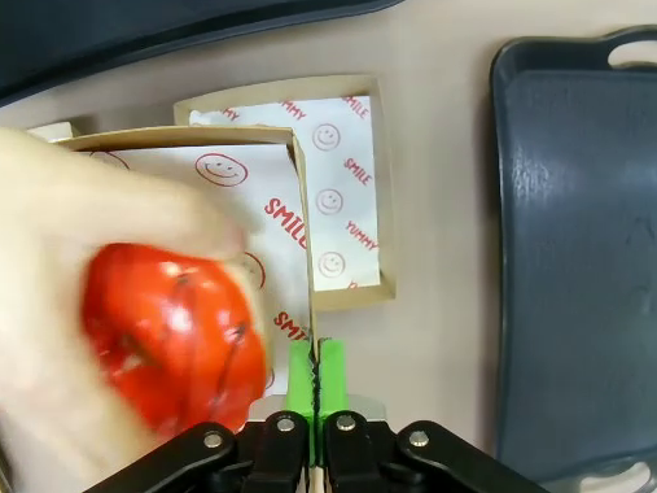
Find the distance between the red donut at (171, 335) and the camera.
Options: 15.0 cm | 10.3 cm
15.0 cm
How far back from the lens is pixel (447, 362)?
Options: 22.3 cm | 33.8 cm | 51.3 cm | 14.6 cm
33.8 cm
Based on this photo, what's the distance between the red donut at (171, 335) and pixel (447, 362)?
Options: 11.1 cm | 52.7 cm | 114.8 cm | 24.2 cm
24.2 cm
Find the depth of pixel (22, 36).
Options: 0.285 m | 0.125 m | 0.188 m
0.285 m
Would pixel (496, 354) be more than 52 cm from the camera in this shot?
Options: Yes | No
No
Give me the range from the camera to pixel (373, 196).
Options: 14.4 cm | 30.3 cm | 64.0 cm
30.3 cm
